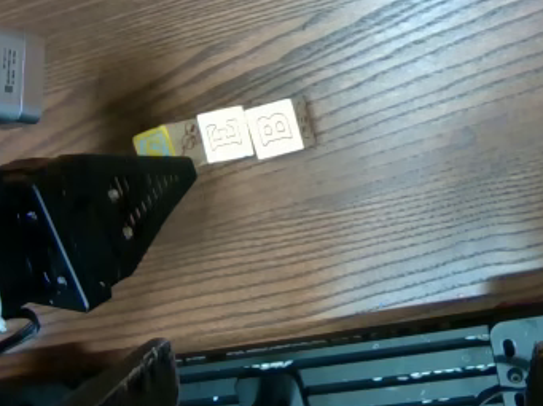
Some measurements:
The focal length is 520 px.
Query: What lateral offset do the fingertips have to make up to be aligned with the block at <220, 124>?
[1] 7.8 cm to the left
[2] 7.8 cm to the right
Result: 1
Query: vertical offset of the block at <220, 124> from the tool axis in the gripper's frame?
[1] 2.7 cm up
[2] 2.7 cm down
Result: 2
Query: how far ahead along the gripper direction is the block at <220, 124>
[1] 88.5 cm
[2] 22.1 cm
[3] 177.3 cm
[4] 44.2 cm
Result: 2
